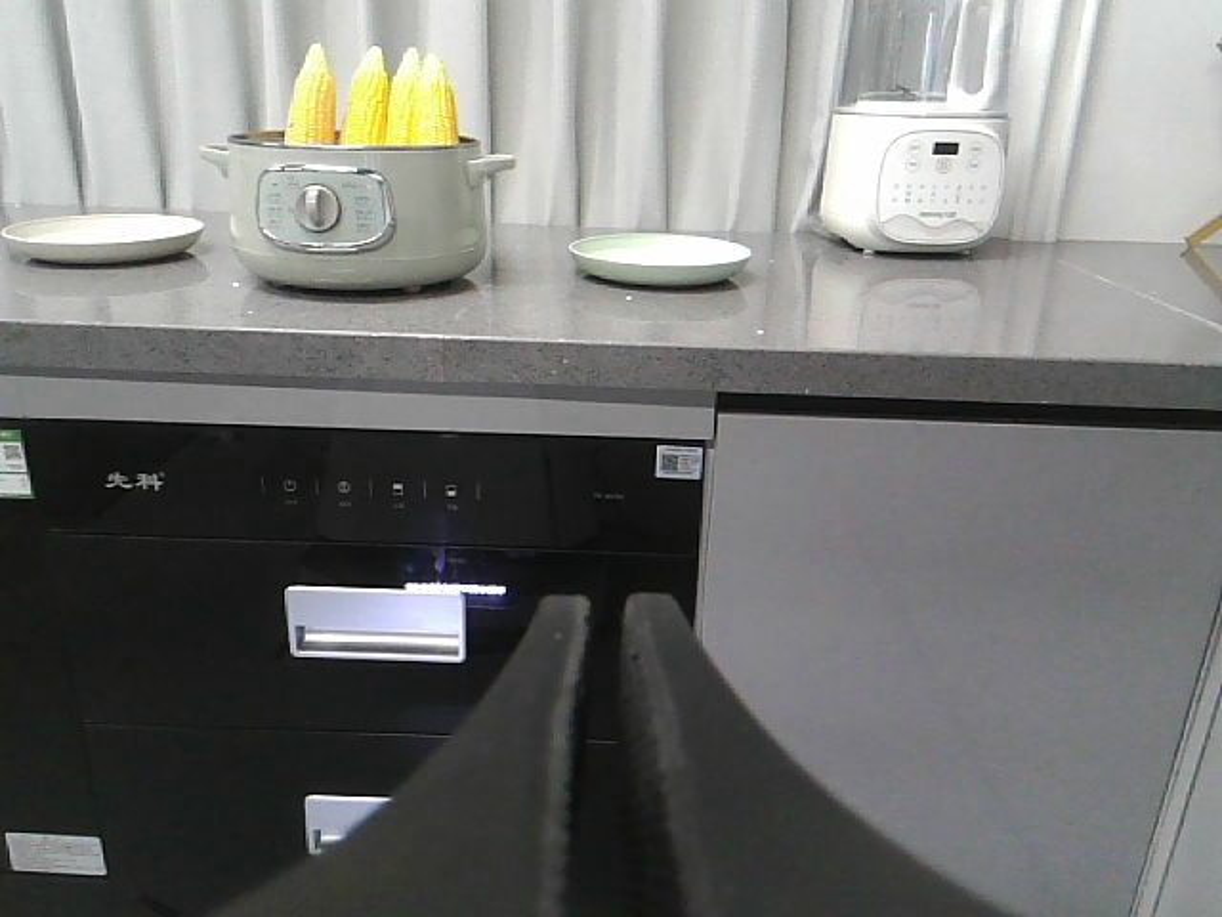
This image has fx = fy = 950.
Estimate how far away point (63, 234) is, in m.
1.07
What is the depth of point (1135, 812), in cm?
93.3
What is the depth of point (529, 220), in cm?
137.2
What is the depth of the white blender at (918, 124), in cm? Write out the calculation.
Actual size ≈ 20.3 cm
Edge pixels: (831, 119), (1005, 130)
Size in pixels = √((1005 - 831)² + (130 - 119)²) = 174 px
Depth = focal length × actual size / size in pixels = 950 × 20.3 / 174 = 110.8 cm
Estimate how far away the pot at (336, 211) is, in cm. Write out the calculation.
Actual size ≈ 23.3 cm
Edge pixels: (230, 208), (485, 216)
Size in pixels = √((485 - 230)² + (216 - 208)²) = 255 px
Depth = focal length × actual size / size in pixels = 950 × 23.3 / 255 = 86.8 cm
